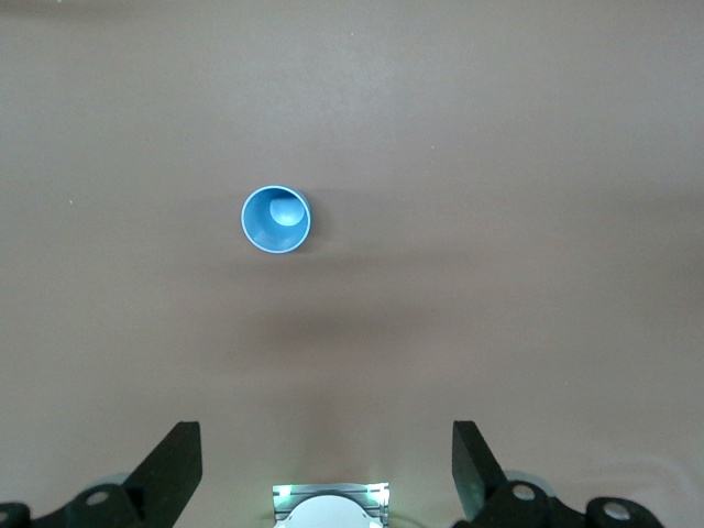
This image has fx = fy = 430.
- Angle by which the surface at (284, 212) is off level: 2°
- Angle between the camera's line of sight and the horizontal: 75°
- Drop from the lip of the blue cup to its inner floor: 9.5 centimetres
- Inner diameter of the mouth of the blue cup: 7.3 centimetres
